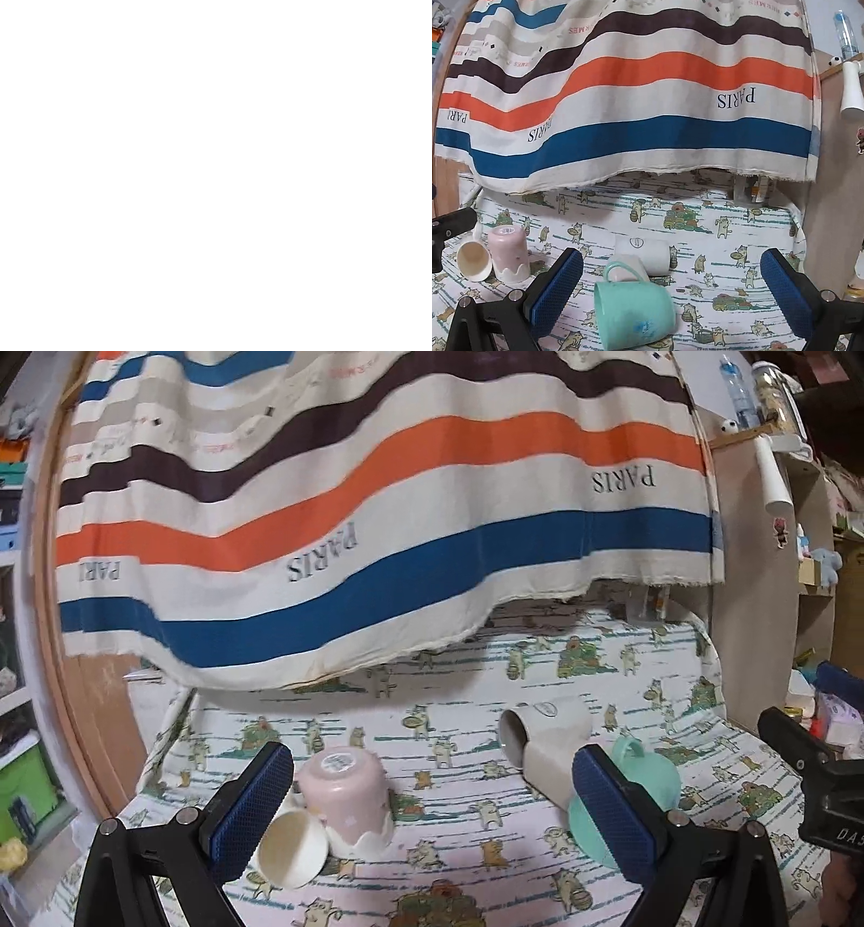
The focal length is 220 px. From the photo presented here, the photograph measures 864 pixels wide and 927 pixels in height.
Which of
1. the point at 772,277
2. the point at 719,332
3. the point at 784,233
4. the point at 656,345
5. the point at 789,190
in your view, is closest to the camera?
the point at 772,277

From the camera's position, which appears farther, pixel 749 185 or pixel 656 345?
pixel 749 185

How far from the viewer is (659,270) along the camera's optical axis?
388mm

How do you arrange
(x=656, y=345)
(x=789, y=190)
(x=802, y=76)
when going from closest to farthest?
(x=656, y=345) → (x=802, y=76) → (x=789, y=190)

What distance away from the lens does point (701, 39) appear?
0.402 m

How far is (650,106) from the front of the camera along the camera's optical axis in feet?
1.369

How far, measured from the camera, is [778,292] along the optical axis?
7.3 cm

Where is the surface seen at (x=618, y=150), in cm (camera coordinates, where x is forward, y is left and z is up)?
(43.9, 6.1, 5.2)

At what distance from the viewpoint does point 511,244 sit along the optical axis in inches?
12.13

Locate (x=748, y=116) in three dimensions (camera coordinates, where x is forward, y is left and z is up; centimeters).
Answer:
(38.3, -19.7, 12.0)

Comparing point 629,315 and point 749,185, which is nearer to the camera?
point 629,315

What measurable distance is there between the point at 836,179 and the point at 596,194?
52.8cm

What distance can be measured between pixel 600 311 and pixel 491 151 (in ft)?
1.636

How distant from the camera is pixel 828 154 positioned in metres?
0.329

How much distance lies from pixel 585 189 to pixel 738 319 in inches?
16.91

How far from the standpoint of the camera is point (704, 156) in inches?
18.40

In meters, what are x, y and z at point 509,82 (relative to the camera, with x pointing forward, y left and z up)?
(0.527, 0.445, 0.296)

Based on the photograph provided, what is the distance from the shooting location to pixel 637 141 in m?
0.437

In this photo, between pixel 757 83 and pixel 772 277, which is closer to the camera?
pixel 772 277

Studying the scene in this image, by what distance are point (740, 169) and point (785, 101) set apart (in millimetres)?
179

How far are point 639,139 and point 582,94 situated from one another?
0.488ft

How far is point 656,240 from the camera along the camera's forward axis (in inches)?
16.51

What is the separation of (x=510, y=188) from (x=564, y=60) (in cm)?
34.4
